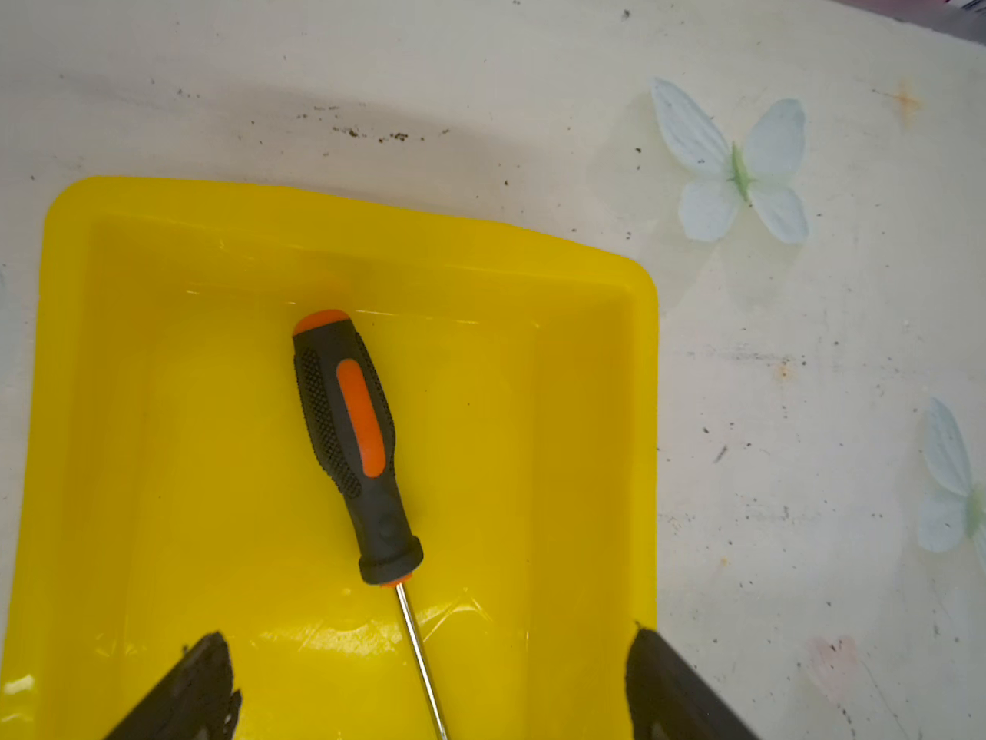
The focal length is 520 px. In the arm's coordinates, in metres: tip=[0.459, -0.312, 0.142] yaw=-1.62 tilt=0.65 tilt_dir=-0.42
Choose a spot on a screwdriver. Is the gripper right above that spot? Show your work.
Screwdriver: pixel (352, 430)
Where the gripper would land: (348, 545)
Gap right in the picture: about -0.003 m
Gap up in the picture: about 0.043 m
Picture right, in the arm's axes = (cos(yaw), sin(yaw)) = (cos(-1.62), sin(-1.62)) = (-0.049, -0.999)
Picture up, in the arm's axes = (-sin(yaw), cos(yaw)) = (0.999, -0.049)
Move = gap right * picture right + gap up * picture up = -0.003 * (-0.049, -0.999) + 0.043 * (0.999, -0.049) = (0.043, 0.001) m
New position = tip + move = (0.459, -0.312) + (0.043, 0.001) = (0.502, -0.311) m
Distance to move = sqrt(0.043^2 + 0.001^2) = 0.043 m
Lined up (within 0.02 m)? 0.043 >= 0.02, so no
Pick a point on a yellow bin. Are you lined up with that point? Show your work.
Yellow bin: pixel (89, 438)
Where the gripper would land: (348, 545)
Gap right in the picture: about -0.076 m
Gap up in the picture: about 0.039 m
Picture right, in the arm's axes = (cos(yaw), sin(yaw)) = (cos(-1.62), sin(-1.62)) = (-0.049, -0.999)
Picture up, in the arm's axes = (-sin(yaw), cos(yaw)) = (0.999, -0.049)
Move = gap right * picture right + gap up * picture up = -0.076 * (-0.049, -0.999) + 0.039 * (0.999, -0.049) = (0.043, 0.074) m
New position = tip + move = (0.459, -0.312) + (0.043, 0.074) = (0.502, -0.238) m
Distance to move = sqrt(0.043^2 + 0.074^2) = 0.086 m
Lined up (within 0.02 m)? 0.086 >= 0.02, so no
